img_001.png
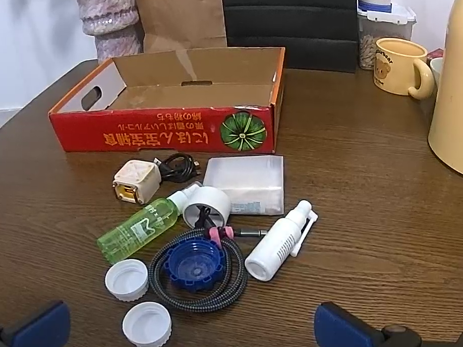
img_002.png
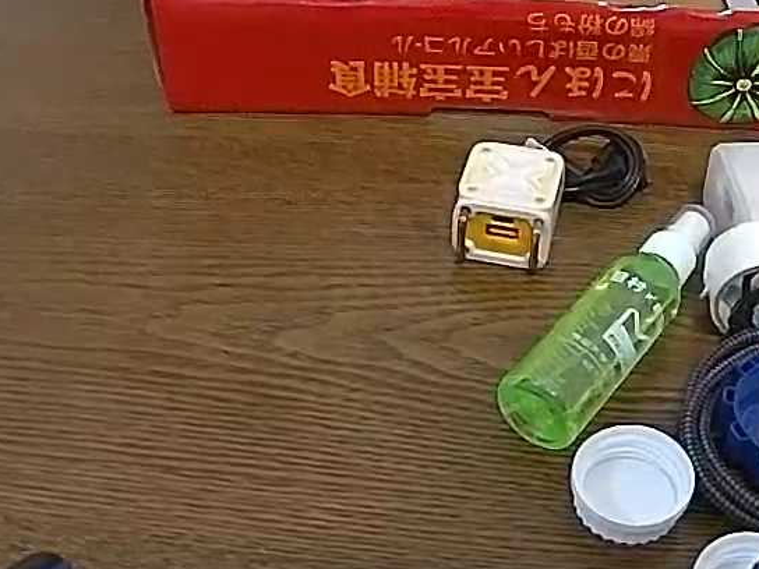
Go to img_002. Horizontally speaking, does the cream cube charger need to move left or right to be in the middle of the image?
left
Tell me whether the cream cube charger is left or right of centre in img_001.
left
